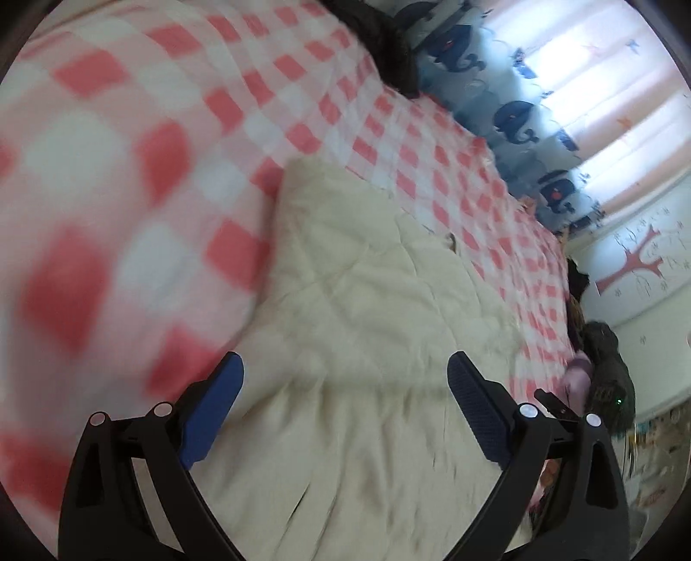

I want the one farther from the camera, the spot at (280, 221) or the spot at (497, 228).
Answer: spot at (497, 228)
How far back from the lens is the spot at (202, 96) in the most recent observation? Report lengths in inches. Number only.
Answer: 6.6
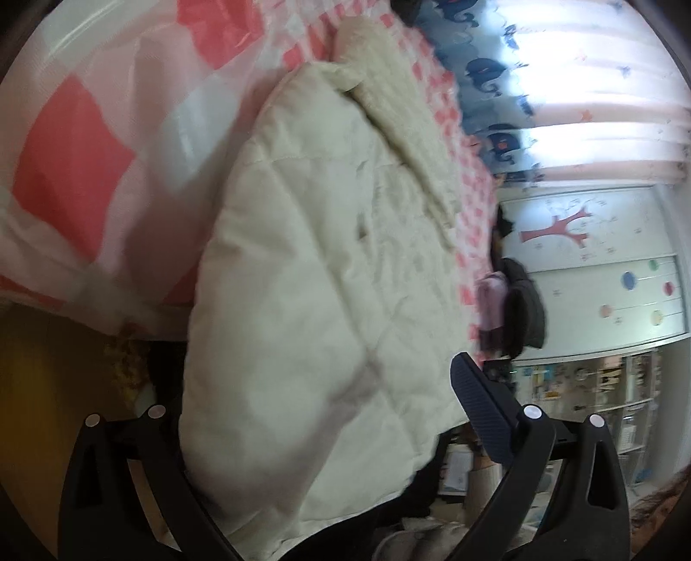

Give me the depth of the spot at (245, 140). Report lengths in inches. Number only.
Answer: 4.0
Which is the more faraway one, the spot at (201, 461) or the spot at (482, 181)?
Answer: spot at (482, 181)
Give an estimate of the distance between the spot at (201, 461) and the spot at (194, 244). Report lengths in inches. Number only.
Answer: 3.3
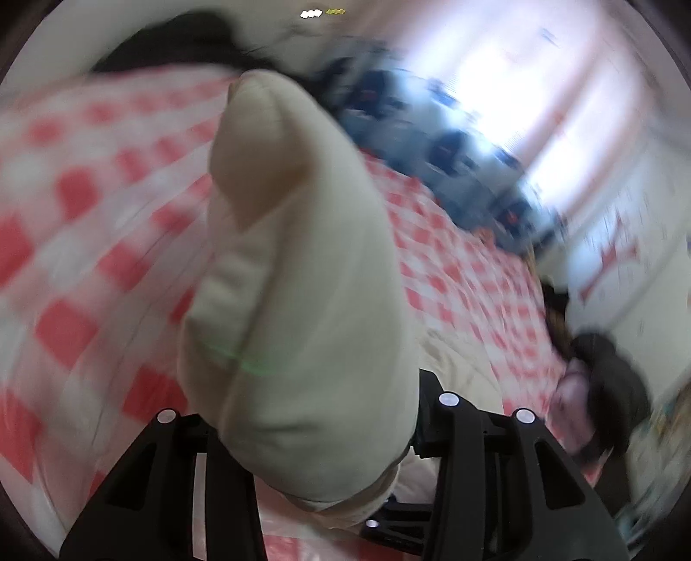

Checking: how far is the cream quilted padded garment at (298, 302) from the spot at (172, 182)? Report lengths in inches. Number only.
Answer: 15.1
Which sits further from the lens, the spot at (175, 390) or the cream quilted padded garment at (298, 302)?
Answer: spot at (175, 390)
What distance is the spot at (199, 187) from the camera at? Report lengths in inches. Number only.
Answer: 13.9
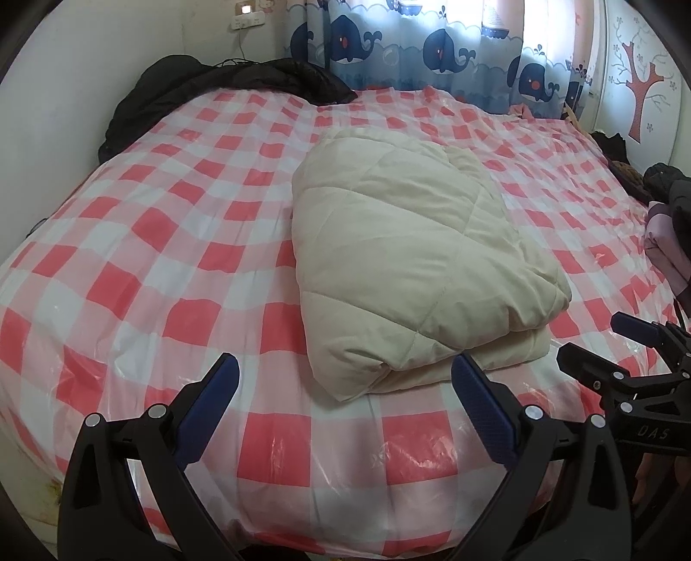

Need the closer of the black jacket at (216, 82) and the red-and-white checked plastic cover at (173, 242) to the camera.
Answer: red-and-white checked plastic cover
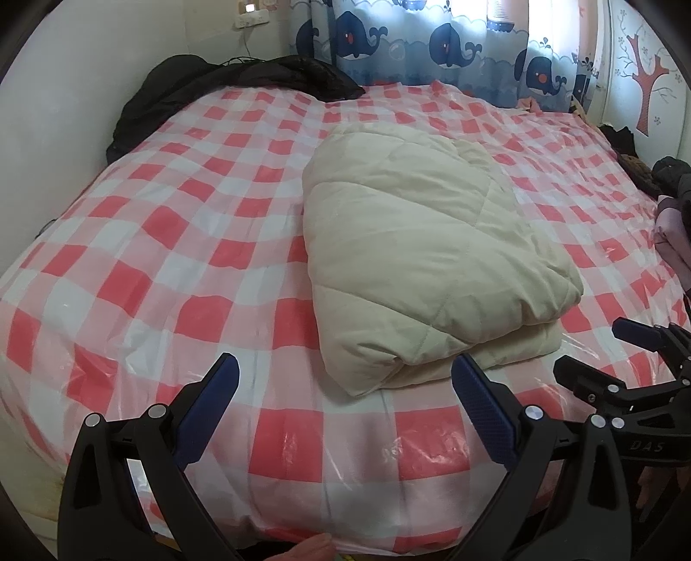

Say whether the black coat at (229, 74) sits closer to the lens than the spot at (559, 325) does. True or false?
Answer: False
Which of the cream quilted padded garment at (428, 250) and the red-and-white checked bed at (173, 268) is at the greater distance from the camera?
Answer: red-and-white checked bed
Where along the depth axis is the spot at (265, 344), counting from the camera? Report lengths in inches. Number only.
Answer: 9.1
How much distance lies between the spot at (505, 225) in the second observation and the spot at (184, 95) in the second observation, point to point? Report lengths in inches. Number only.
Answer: 79.4
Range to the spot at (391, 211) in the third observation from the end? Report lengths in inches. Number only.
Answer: 28.8
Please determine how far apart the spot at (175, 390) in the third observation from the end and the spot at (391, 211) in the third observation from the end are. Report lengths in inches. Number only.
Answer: 27.2
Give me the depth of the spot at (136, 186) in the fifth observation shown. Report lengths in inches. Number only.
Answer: 11.1
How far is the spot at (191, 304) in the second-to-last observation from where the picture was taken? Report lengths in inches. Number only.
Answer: 9.9
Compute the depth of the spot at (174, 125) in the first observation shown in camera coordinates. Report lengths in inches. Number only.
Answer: 5.6
